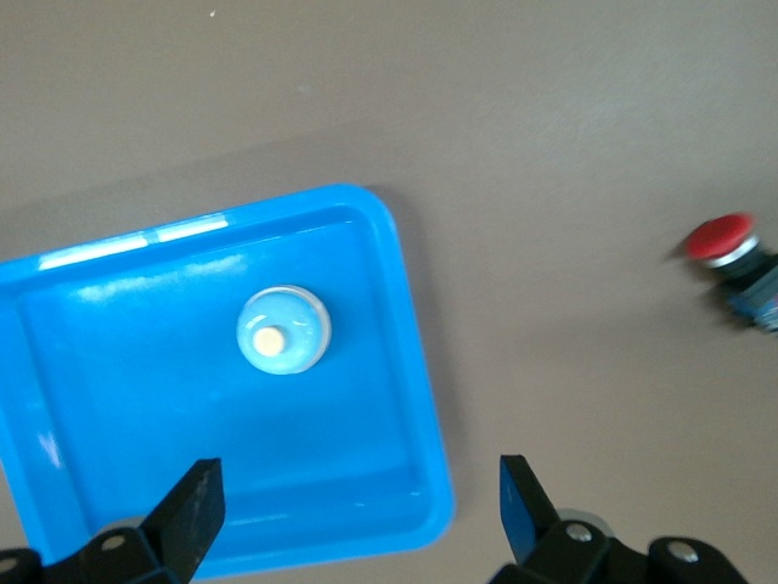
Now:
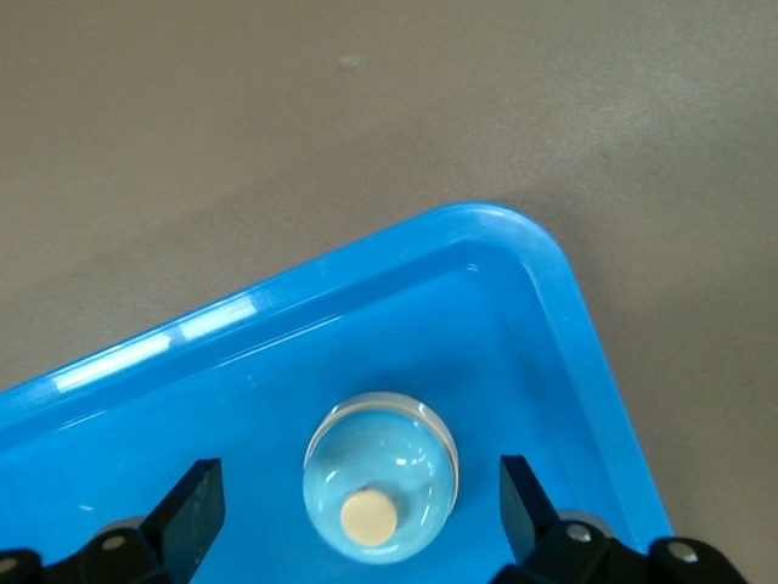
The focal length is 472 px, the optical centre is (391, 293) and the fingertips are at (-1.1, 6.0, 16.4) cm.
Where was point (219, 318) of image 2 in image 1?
[205, 225]
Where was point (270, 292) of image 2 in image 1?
[236, 215]
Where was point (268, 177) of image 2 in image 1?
[245, 148]
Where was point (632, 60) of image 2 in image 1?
[460, 121]
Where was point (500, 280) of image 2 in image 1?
[363, 234]
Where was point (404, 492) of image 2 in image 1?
[291, 336]
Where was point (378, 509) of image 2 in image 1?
[274, 339]
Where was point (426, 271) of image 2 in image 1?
[324, 220]
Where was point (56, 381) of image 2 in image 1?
[100, 246]
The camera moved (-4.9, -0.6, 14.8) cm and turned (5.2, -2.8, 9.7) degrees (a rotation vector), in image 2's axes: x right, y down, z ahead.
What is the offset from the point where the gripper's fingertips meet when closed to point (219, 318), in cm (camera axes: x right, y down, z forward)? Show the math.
Match in image 1: (205, 225)
Lens distortion: small
Corrected for the turn = (205, 225) rotated by (-5.2, 2.8, -9.7) degrees = (227, 298)
Shift in y = 298 - 318 = -20 px
Pixels from centre = 298 - 293 = 5 px
Depth = (focal length * move down - pixels from centre * move ahead) / shift = (472 * (-0.6) - 5 * 14.8) / (-20) = (-283.2 - 74) / (-20) = -357.2 / (-20) = 17.9 cm
Right of the camera = (x - centre x) * depth / focal length = (219 - 391) * 17.9 / 472 = -6.5 cm
Down from the camera = (y - centre y) * depth / focal length = (318 - 293) * 17.9 / 472 = 0.9 cm
From the fingertips = (right, down, depth) - fingertips = (-6.5, 0.9, 17.9) - (-1.1, 6.0, 16.4) = (-5.4, -5.1, 1.5) cm
Would the fingertips close on that exact spot? no
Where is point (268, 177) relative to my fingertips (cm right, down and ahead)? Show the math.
Match in image 1: (245, 148)
Lens distortion: small
Corrected for the turn = (245, 148) rotated by (-5.2, 2.8, -9.7) degrees = (255, 219)
Shift in y = 219 - 177 = 42 px
Pixels from centre = 219 - 293 = -74 px
Depth = (focal length * move down - pixels from centre * move ahead) / shift = (472 * (-0.6) - (-74) * 14.8) / 42 = (-283.2 - (-1095.2)) / 42 = 812 / 42 = 19.3 cm
Right of the camera = (x - centre x) * depth / focal length = (268 - 391) * 19.3 / 472 = -5.0 cm
Down from the camera = (y - centre y) * depth / focal length = (177 - 293) * 19.3 / 472 = -4.7 cm
From the fingertips = (right, down, depth) - fingertips = (-5.0, -4.7, 19.3) - (-1.1, 6.0, 16.4) = (-3.9, -10.7, 2.9) cm
Would the fingertips close on that exact spot? no
